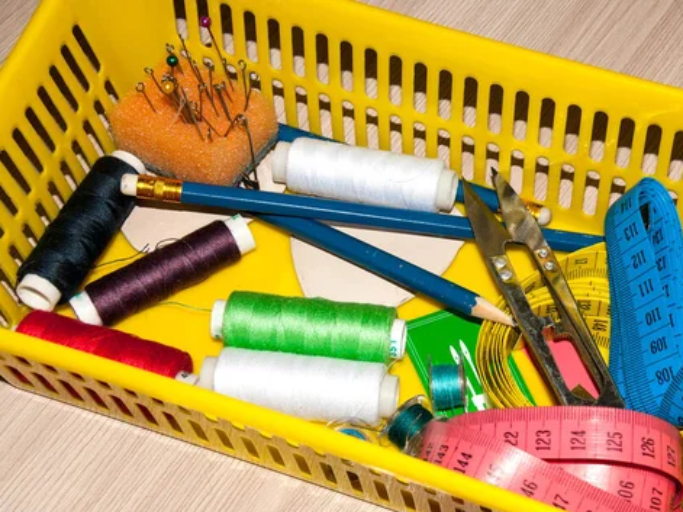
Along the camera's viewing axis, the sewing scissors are 0.627 meters out.
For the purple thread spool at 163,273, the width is 0.016 meters.
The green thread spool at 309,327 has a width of 0.018 meters.
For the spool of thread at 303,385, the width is 0.020 meters.
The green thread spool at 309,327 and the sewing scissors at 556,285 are 0.083 meters apart.
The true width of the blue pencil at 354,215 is 0.006 meters.
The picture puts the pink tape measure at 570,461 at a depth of 0.590 meters.
